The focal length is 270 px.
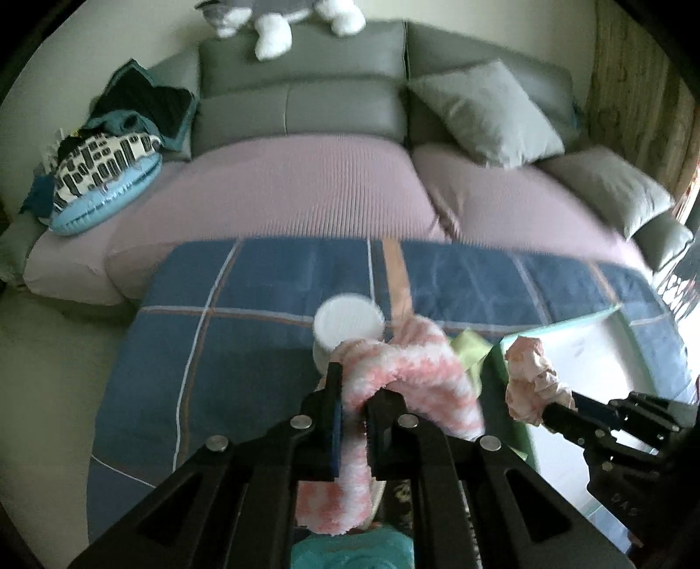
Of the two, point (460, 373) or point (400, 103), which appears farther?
point (400, 103)

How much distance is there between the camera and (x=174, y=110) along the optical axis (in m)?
0.609

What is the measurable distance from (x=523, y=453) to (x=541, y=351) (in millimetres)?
125

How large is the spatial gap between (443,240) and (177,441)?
0.485 m

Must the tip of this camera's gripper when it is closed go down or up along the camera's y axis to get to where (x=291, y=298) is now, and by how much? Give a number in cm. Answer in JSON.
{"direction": "up", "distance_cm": 3.8}

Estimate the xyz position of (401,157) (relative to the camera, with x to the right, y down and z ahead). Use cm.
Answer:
(14.7, -39.7, 65.8)

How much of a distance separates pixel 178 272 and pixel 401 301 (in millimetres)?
321

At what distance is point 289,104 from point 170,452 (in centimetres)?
91.8

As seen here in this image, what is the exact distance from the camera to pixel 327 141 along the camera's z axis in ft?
2.201

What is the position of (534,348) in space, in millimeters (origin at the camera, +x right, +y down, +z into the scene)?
(118, 30, 139)

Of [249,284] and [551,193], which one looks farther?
[551,193]

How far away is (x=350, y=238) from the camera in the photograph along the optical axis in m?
0.394

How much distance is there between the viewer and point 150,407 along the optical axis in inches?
8.36

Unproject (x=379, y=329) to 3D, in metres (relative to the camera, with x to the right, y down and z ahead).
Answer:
(0.021, 0.019, 0.183)

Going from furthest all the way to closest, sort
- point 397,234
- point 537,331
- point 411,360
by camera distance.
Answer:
1. point 397,234
2. point 537,331
3. point 411,360

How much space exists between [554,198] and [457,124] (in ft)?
1.110

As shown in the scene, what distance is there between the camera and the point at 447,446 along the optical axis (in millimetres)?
66

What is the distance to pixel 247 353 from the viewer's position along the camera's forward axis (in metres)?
0.262

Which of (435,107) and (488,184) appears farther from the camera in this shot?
(435,107)

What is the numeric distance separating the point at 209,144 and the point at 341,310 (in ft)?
3.056

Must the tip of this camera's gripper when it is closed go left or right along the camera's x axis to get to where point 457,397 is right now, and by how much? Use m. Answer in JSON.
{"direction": "right", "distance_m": 0.061}

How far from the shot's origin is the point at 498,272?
0.345 metres

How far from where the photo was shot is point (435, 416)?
0.136 metres

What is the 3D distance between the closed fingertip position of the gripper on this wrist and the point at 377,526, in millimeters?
134

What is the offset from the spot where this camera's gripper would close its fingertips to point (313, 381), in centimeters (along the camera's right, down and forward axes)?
(-3.3, 4.2, 12.0)

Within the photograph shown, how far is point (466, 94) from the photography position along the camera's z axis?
543 millimetres

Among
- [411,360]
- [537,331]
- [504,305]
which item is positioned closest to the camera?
[411,360]
